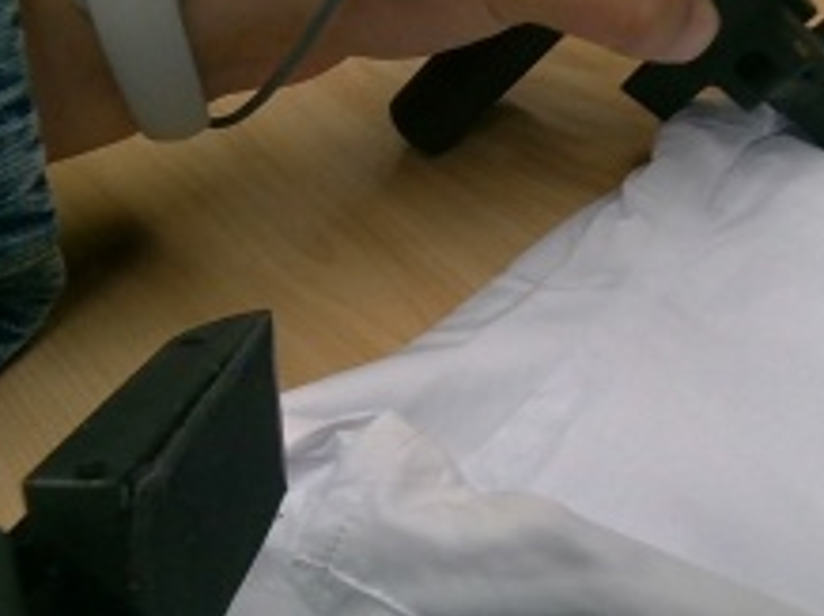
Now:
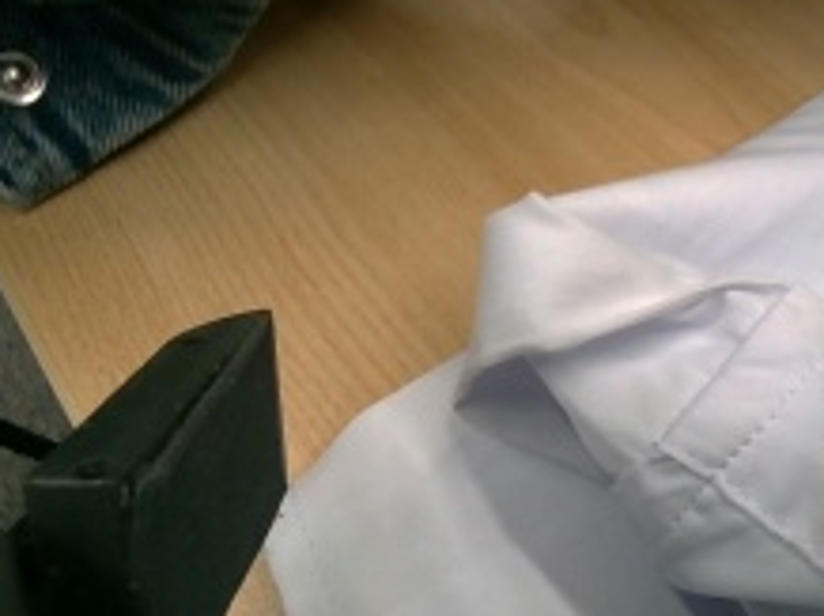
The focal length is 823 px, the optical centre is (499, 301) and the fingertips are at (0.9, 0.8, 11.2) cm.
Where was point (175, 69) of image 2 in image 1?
[0, 334]
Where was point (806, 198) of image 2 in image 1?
[436, 380]
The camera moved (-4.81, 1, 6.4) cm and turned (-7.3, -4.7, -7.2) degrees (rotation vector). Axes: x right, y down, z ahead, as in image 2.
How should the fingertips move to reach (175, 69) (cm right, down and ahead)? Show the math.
In image 1: (0, 334)
Lens distortion: small
With the camera's turn undone = (0, 334) rotated by (7.3, 4.7, 7.2) degrees = (91, 174)
Shift in y = 174 - 69 = 105 px
Pixels from centre = 174 - 301 = -127 px
Depth = (focal length * move down - pixels from centre * move ahead) / shift = (823 * 1 - (-127) * 6.4) / 105 = (823 - (-812.8)) / 105 = 1635.8 / 105 = 15.6 cm
Right of the camera = (x - centre x) * depth / focal length = (175 - 499) * 15.6 / 823 = -6.1 cm
Down from the camera = (y - centre y) * depth / focal length = (69 - 301) * 15.6 / 823 = -4.4 cm
From the fingertips = (right, down, depth) - fingertips = (-6.1, -4.4, 15.6) - (0.9, 0.8, 11.2) = (-7.0, -5.2, 4.4) cm
Between the fingers? no
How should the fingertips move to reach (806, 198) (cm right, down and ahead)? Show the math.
In image 1: (436, 380)
Lens distortion: small
With the camera's turn undone = (436, 380) rotated by (7.3, 4.7, 7.2) degrees = (501, 271)
Shift in x = 501 - 806 = -305 px
Pixels from centre = 501 - 499 = 2 px
Depth = (focal length * move right - pixels from centre * move ahead) / shift = (823 * (-4.81) - 2 * 6.4) / (-305) = (-3958.63 - 12.8) / (-305) = -3971.43 / (-305) = 13.0 cm
Right of the camera = (x - centre x) * depth / focal length = (806 - 499) * 13.0 / 823 = 4.8 cm
Down from the camera = (y - centre y) * depth / focal length = (198 - 301) * 13.0 / 823 = -1.6 cm
From the fingertips = (right, down, depth) - fingertips = (4.8, -1.6, 13.0) - (0.9, 0.8, 11.2) = (3.9, -2.4, 1.8) cm
Between the fingers? no
